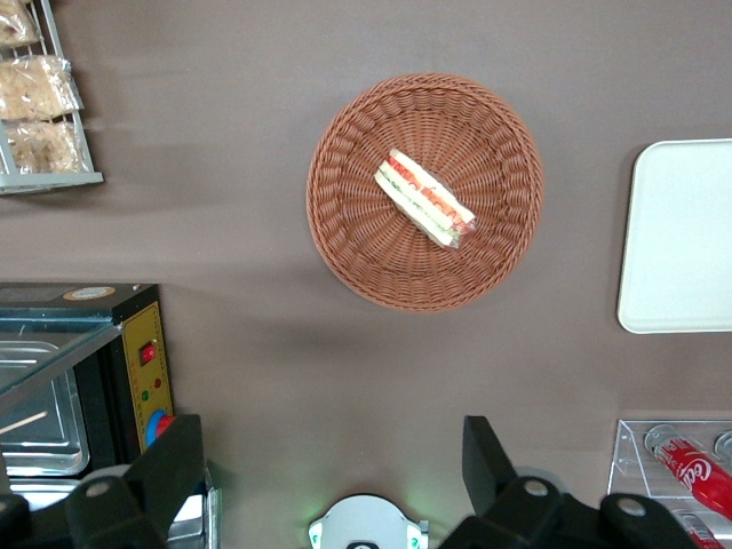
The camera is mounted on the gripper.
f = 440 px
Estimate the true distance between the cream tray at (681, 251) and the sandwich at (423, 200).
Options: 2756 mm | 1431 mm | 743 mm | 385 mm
385 mm
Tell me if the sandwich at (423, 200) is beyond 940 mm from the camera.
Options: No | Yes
No
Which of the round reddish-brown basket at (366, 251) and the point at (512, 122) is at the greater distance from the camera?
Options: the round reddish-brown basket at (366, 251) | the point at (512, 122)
the round reddish-brown basket at (366, 251)
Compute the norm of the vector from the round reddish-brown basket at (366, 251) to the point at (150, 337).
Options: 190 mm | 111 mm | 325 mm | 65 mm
325 mm
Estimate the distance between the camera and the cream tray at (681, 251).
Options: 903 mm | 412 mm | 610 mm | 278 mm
610 mm
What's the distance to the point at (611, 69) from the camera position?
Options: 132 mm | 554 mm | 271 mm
554 mm
